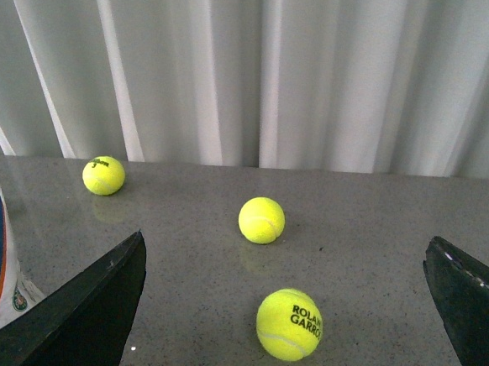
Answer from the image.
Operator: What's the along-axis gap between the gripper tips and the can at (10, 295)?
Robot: About 8.2 cm.
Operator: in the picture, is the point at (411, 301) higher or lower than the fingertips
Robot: The point at (411, 301) is lower in the picture.
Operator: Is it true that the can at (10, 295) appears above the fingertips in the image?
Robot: No.
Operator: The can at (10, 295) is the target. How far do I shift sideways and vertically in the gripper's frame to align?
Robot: Shift 17.9 cm to the left and 12.5 cm down.
